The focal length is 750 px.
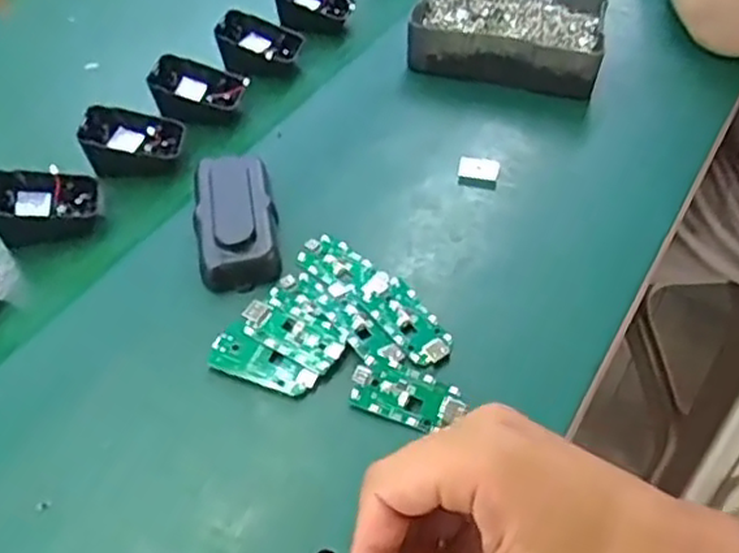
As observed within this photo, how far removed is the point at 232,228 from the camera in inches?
18.84

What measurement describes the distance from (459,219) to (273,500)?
8.97 inches

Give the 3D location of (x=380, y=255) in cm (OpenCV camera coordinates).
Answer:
(0.8, -1.4, 49.9)

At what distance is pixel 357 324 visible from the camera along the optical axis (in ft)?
1.49

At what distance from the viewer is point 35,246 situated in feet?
1.68

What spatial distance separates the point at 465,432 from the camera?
24.1cm

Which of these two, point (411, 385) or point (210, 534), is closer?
point (210, 534)

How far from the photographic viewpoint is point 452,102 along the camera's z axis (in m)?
0.61

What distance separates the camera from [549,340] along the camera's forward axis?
53.5 centimetres

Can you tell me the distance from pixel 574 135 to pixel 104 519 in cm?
43.7

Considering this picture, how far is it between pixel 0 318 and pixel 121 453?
0.15 m

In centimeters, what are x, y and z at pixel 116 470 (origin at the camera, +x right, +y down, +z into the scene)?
(-13.2, 10.1, 40.5)

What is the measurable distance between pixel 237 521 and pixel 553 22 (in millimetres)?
477

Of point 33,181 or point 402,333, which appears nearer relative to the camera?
point 402,333

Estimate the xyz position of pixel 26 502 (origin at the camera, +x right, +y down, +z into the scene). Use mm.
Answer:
(-173, 114, 396)

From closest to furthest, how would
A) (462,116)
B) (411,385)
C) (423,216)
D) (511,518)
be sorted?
(511,518) → (411,385) → (423,216) → (462,116)

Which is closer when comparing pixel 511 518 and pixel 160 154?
pixel 511 518

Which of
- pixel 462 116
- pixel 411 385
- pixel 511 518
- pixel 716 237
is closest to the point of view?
pixel 511 518

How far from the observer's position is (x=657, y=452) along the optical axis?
111.3 cm

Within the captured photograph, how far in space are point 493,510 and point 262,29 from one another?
1.737ft

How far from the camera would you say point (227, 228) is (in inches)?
18.83

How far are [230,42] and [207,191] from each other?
7.17 inches

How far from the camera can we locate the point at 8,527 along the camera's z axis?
389 mm
